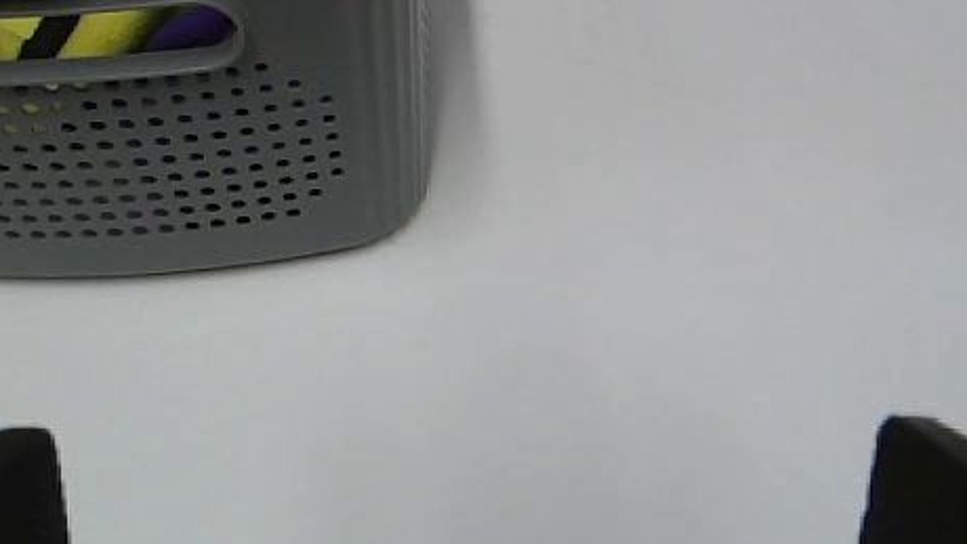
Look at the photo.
What lateral offset separates the grey perforated basket at [154, 120] from the gripper's fingertips in millimetres? Use a full sentence.
Answer:
The left/right gap between the gripper fingers and the grey perforated basket at [154, 120] measures 102 mm left.
Along the approach vector, what's the offset from the TCP to the grey perforated basket at [154, 120] in millimetres? Use a full sentence.
Answer:
Counting only the direction the gripper points, the grey perforated basket at [154, 120] is ahead of the jaw tips by 245 mm.
